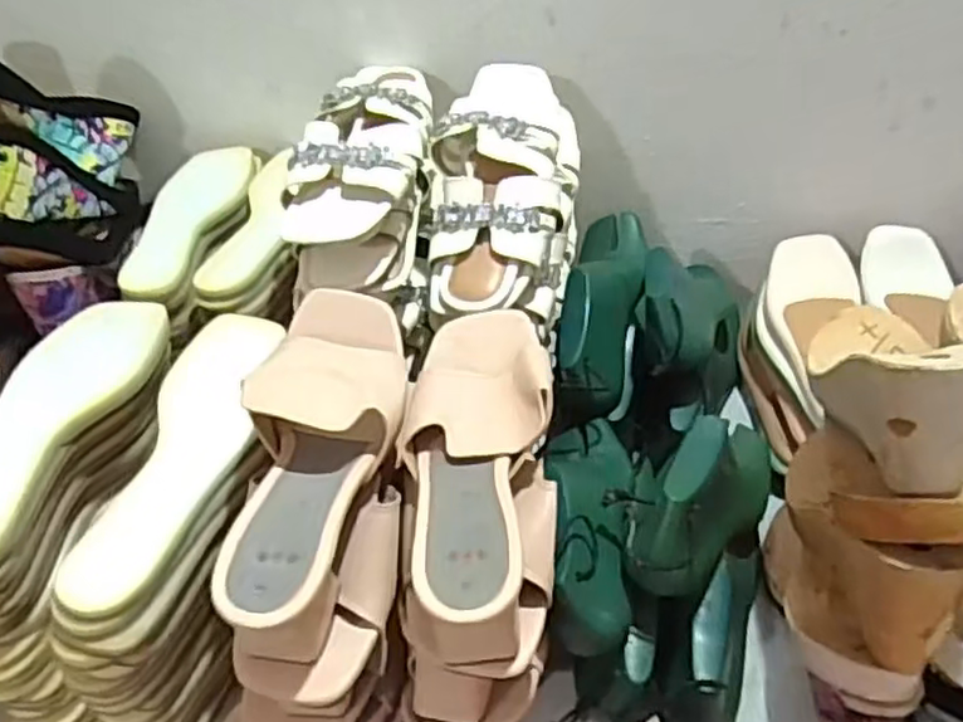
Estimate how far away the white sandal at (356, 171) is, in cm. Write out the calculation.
Edges: (370, 66), (340, 288)
Real span ≈ 19.1 cm
Span in the image = √((370 - 340)² + (288 - 66)²) = 224 px
Focal length ≈ 830 px
Depth = focal length × real span / span in the image = 830 × 19.1 / 224 = 70.8 cm
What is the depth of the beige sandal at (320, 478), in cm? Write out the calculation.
Edges: (320, 290), (296, 713)
Real span ≈ 24.9 cm
Span in the image = √((320 - 296)² + (713 - 290)²) = 424 px
Depth = focal length × real span / span in the image = 830 × 24.9 / 424 = 48.7 cm
